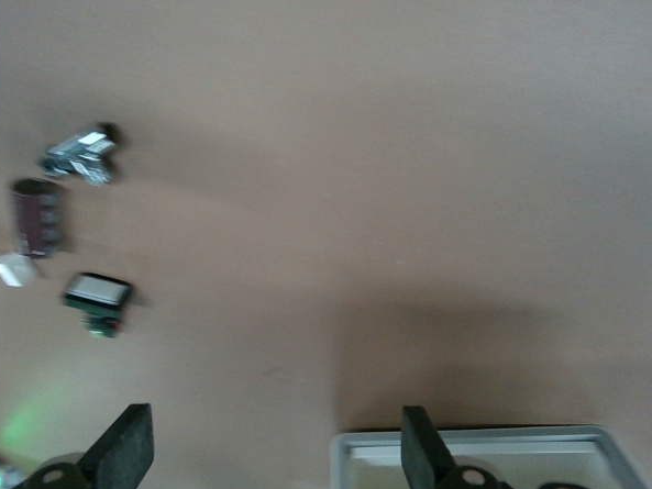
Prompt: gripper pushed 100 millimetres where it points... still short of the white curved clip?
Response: Yes

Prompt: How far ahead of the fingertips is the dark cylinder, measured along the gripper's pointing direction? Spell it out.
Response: One hundred seventy-two millimetres

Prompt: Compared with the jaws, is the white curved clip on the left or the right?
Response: Left

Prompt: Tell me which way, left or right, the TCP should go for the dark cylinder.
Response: Left

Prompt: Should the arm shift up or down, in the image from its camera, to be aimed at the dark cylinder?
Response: Up

